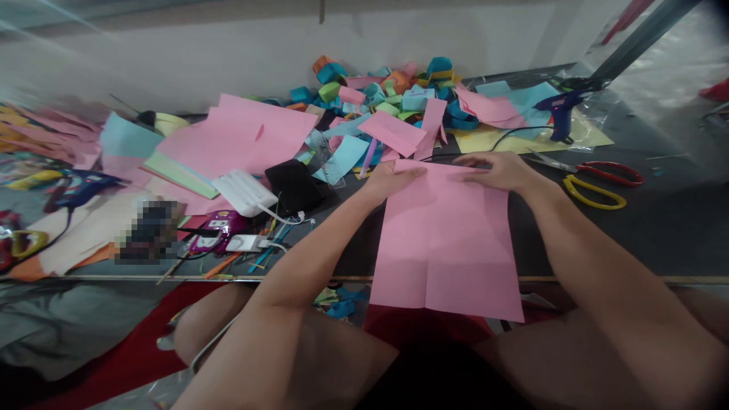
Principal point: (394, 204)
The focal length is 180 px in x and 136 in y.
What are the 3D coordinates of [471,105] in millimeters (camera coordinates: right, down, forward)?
(174, -300, 411)

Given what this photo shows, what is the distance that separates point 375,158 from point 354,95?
18.6cm

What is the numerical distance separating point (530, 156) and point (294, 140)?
0.527 meters

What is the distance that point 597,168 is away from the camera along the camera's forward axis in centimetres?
34.0

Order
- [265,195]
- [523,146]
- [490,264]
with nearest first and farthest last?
[490,264], [265,195], [523,146]

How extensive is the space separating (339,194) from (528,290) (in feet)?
2.514

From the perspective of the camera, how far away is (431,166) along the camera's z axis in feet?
0.985

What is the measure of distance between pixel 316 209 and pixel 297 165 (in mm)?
149

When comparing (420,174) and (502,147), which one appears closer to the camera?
(420,174)

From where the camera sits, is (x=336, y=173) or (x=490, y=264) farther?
(x=336, y=173)

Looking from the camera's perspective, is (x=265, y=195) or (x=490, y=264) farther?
(x=265, y=195)

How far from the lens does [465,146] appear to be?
40.0 centimetres

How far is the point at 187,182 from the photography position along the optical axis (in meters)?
0.419

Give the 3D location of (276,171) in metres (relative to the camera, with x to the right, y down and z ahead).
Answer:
(-0.257, -0.098, 0.393)

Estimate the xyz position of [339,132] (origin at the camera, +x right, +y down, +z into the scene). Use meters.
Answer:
(-0.127, -0.223, 0.421)

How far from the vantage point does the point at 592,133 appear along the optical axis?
0.380m

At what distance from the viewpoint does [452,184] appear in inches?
12.09

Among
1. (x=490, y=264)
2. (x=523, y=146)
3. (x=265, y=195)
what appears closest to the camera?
(x=490, y=264)

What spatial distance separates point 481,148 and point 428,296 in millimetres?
390

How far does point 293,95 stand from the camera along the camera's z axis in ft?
1.614

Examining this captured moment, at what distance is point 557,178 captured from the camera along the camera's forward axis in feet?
1.102

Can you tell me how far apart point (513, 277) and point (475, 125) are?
0.403 meters

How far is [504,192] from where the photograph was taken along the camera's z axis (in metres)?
0.317
